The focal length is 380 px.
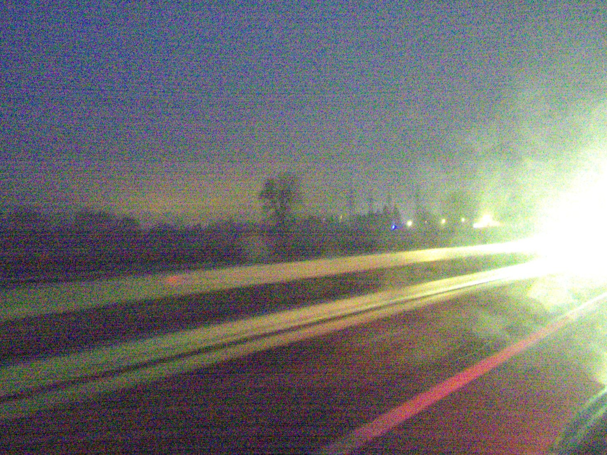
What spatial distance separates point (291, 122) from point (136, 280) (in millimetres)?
5799

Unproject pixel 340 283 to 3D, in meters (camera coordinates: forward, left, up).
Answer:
(8.71, -0.84, -1.23)

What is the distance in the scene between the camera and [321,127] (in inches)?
93.9

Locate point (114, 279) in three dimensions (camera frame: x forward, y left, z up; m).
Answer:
(6.63, 3.39, -0.90)

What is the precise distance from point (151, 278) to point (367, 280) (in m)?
4.90

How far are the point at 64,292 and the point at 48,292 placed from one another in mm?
215

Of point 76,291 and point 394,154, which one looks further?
point 76,291

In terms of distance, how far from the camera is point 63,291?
19.1ft

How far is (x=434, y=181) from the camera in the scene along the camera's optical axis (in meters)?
2.58

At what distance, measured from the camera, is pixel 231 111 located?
5.74ft

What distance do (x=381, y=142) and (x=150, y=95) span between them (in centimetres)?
169

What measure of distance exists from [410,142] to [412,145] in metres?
0.22

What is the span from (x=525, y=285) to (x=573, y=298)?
1.04 metres

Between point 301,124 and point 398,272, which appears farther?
point 398,272

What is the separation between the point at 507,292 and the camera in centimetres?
768

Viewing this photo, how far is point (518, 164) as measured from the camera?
96.1 inches

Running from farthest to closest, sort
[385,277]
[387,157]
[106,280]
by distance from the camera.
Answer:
1. [385,277]
2. [106,280]
3. [387,157]

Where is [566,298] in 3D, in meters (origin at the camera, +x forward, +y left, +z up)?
(7.70, -5.21, -1.35)

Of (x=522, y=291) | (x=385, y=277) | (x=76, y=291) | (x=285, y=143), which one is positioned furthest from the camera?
(x=385, y=277)

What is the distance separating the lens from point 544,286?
8.58m

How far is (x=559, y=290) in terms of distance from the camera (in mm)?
8214

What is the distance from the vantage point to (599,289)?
28.6 ft
